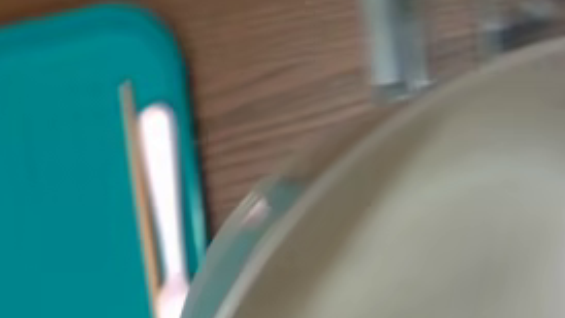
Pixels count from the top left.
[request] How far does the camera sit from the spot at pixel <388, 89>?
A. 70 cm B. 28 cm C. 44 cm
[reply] B
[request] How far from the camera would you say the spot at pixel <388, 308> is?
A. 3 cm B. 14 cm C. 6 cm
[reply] B
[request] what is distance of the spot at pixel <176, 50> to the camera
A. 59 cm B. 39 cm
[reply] B
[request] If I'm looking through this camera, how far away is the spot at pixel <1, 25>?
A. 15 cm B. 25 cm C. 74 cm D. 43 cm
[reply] D
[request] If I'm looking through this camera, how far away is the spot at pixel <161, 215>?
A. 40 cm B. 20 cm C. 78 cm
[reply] A
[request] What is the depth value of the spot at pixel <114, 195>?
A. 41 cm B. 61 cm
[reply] A
